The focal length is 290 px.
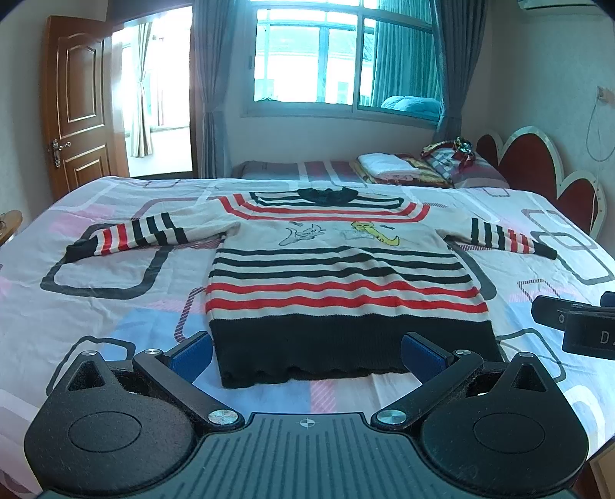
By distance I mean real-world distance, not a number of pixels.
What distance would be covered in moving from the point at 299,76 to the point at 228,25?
733mm

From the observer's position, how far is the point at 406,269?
458 millimetres

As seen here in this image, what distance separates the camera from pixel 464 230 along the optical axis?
599 mm

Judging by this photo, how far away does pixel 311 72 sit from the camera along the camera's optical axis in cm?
193.1

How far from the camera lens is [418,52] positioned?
102.53 inches

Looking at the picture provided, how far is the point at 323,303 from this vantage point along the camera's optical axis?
386mm

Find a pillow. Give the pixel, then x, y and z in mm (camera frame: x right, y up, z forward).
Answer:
[469, 169], at (1085, 624, 1588)

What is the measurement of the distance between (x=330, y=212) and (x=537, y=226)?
0.682 meters

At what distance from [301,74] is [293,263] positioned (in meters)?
2.118

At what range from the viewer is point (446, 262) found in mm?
484

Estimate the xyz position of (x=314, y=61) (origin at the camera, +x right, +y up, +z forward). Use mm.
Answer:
(73, 1629, 1880)

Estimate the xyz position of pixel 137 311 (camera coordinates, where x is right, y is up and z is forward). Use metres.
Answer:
(-0.234, -0.066, 0.344)

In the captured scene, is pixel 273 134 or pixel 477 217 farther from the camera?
pixel 273 134

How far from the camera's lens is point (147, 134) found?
3.031 m

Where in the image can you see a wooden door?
[77,111]

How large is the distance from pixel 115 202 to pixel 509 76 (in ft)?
8.866

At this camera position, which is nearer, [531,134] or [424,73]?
[531,134]

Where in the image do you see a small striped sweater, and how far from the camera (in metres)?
(338,276), 0.436 metres

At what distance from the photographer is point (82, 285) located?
0.374m
